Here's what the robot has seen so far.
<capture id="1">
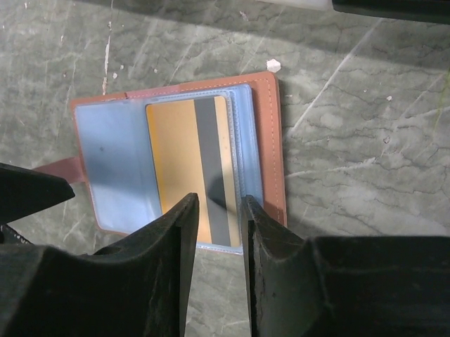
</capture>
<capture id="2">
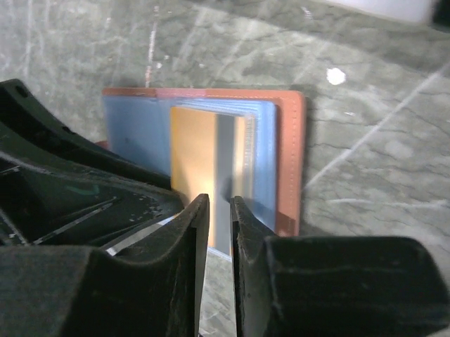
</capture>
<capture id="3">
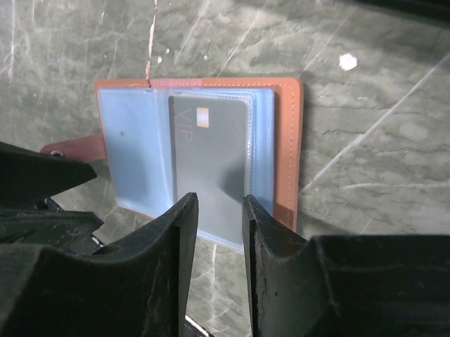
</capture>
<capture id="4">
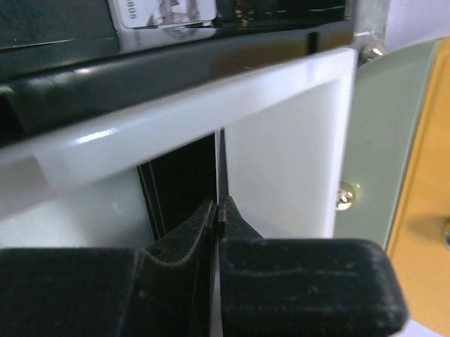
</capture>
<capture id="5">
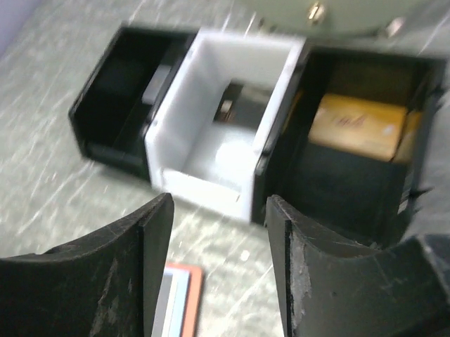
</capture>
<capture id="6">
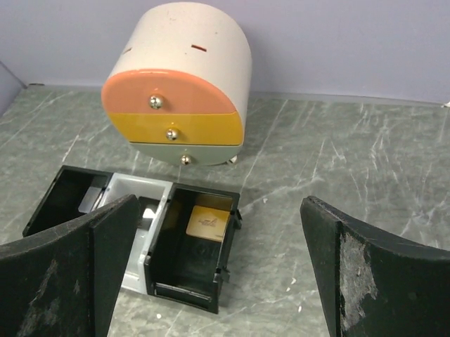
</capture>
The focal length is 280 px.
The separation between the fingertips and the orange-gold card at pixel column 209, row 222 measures 37.0 cm.
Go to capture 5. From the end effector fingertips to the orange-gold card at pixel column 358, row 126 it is 21.0 cm.
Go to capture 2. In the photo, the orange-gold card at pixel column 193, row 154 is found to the left of the gripper.
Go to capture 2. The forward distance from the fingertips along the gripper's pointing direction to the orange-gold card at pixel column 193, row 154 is 2.7 cm.
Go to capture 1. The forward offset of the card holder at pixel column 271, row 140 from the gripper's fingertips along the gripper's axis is 1.7 cm.
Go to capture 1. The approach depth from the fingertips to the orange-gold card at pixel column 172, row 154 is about 2.8 cm.
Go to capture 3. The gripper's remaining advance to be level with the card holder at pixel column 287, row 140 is 1.6 cm.
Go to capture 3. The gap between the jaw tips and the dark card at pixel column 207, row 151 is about 3.0 cm.
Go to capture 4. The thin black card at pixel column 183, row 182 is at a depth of 15.4 cm.
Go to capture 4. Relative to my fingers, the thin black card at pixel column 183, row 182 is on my left.
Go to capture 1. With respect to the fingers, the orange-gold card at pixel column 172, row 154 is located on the left.
